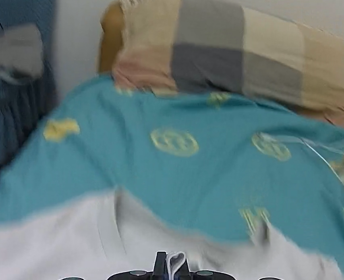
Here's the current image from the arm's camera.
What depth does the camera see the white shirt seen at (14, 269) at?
about 202 millimeters

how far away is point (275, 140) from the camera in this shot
about 523 millimeters

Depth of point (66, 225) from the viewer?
about 245 millimeters

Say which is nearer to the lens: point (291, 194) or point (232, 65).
point (291, 194)

